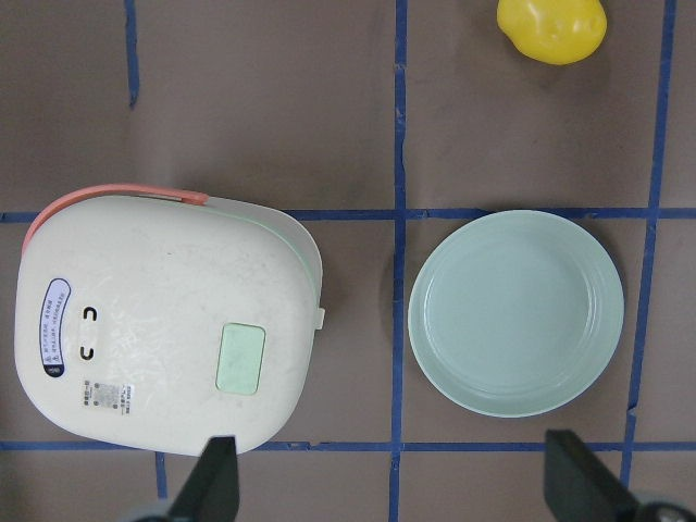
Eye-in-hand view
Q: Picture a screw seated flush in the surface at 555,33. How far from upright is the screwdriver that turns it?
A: 25 deg.
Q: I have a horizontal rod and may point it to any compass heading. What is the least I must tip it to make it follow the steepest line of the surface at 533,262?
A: 3 deg.
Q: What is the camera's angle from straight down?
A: 10 deg.
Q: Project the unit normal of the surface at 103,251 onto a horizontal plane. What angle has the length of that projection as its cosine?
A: 81 deg.
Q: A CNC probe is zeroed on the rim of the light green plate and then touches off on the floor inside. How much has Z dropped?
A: 1.3 cm.
